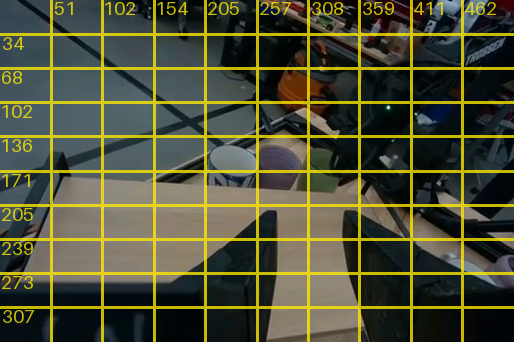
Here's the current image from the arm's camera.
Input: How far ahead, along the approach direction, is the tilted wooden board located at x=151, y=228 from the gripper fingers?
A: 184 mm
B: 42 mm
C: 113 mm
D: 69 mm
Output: A
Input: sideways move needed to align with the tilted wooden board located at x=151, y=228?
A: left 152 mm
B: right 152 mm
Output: A
